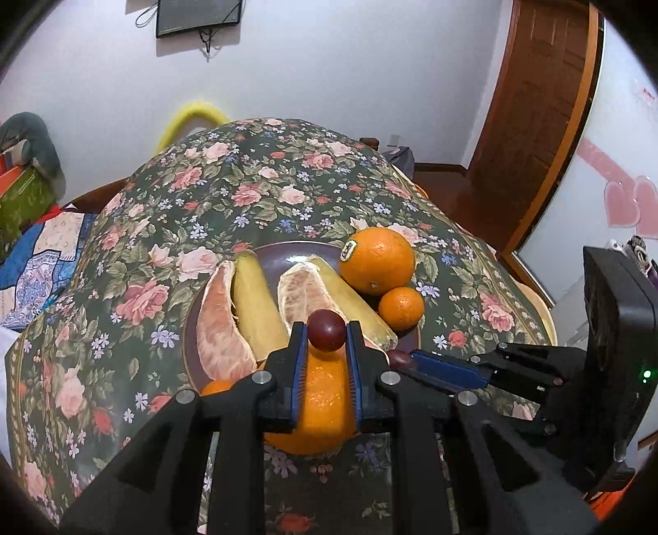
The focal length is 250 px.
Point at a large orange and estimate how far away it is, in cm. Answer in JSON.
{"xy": [378, 261], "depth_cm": 18.8}
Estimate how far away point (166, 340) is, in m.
0.175
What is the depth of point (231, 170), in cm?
37.8
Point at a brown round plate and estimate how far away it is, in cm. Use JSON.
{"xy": [279, 257], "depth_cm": 24.7}
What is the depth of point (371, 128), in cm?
146.7
